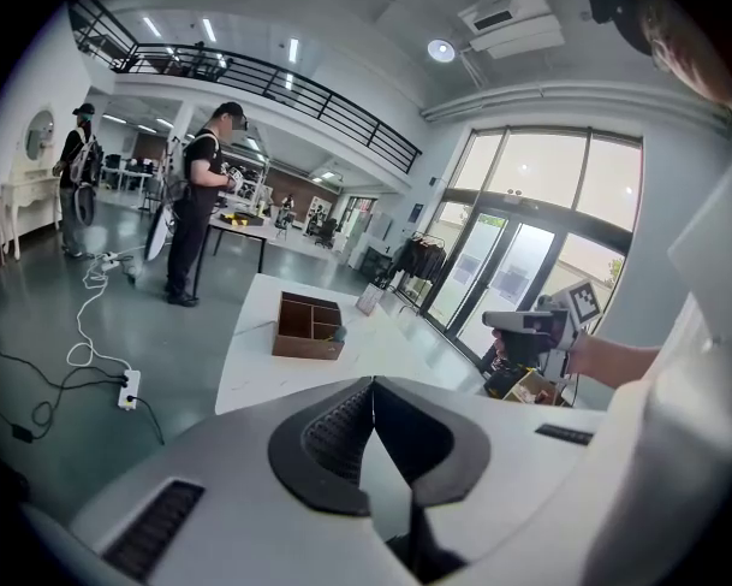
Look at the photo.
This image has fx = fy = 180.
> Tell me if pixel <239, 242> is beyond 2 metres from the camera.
yes
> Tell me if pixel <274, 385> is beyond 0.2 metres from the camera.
yes
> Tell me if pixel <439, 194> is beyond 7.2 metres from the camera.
no
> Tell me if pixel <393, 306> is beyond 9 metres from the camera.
no
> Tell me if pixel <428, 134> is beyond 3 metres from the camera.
yes
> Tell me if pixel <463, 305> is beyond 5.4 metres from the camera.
no
